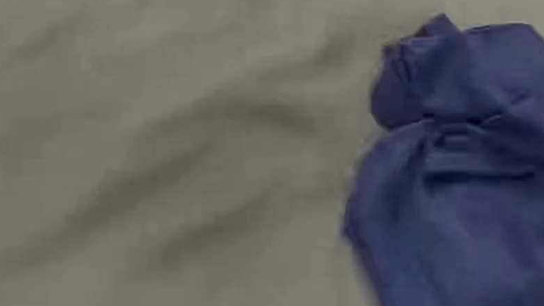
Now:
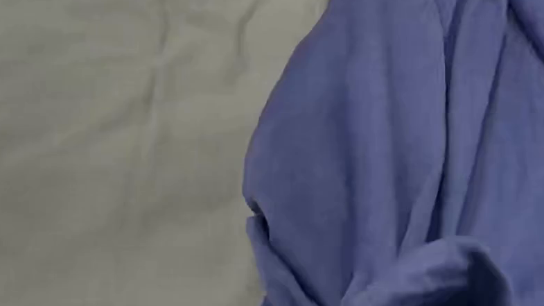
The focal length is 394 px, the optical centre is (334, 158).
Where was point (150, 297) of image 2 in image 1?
[8, 188]
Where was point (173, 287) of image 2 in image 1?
[28, 179]
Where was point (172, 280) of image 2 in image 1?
[29, 173]
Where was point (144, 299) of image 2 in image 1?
[3, 189]
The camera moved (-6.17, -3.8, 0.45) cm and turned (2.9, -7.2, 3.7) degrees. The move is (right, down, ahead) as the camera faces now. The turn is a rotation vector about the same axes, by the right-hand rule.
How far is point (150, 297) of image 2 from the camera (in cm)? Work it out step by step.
In image 1: (8, 188)
Lens distortion: too large to triangulate
Depth by eye ≈ 19.2 cm
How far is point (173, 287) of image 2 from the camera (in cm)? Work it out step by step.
In image 1: (28, 179)
Lens distortion: too large to triangulate
Depth by eye ≈ 19.7 cm
